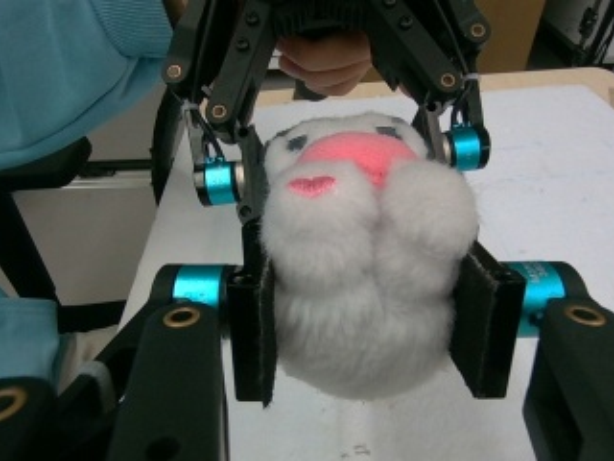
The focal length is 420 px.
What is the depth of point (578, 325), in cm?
6.5
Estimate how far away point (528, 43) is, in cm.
173.2
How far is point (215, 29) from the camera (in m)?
0.150
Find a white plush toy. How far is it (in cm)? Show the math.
Location: (371, 218)
Endpoints: (271, 256), (463, 256)
Span in the image = 463 - 271 = 192 px
Actual span ≈ 3.6 cm
Distance = focal length · actual span / span in the image = 420 · 3.6 / 192 = 7.9 cm
